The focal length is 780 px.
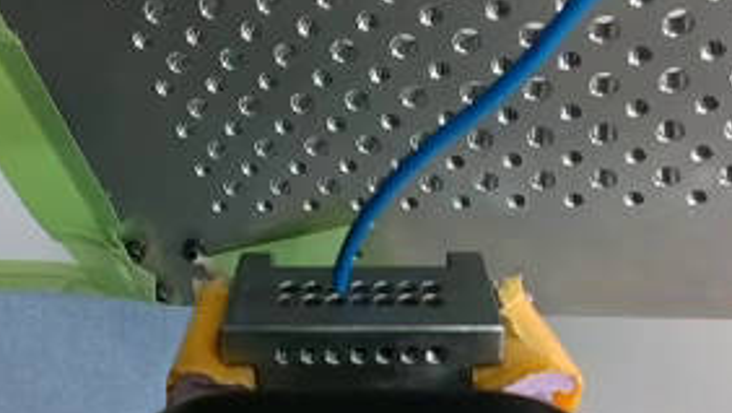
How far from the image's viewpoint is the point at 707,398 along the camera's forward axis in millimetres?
371

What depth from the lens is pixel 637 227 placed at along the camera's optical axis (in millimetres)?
293

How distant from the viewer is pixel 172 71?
0.277 meters

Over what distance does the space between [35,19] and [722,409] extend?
1.124ft

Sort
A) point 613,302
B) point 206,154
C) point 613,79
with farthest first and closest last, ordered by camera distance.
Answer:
point 613,302, point 206,154, point 613,79

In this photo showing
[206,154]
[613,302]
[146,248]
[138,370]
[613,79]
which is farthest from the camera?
[138,370]

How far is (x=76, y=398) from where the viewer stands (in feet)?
1.530

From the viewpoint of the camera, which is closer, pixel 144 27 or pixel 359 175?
pixel 144 27

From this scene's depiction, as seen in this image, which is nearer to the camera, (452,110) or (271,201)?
(452,110)

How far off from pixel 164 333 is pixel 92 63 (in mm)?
182

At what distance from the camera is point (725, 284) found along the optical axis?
0.307 m

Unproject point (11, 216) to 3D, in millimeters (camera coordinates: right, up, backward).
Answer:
(-166, -5, -362)

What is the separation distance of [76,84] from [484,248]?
171 mm

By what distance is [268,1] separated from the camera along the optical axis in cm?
25.2

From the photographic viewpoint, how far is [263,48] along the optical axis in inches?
10.35

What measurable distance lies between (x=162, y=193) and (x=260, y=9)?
108mm

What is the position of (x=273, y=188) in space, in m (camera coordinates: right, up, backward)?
(-0.037, 0.007, -0.314)

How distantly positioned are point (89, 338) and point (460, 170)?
0.251 metres

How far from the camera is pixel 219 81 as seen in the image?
11.08 inches

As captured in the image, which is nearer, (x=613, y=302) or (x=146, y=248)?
(x=613, y=302)

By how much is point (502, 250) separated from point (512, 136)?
6.1 centimetres

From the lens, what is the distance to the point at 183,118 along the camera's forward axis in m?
0.293

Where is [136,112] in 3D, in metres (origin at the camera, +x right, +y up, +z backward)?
(-0.088, 0.036, -0.295)
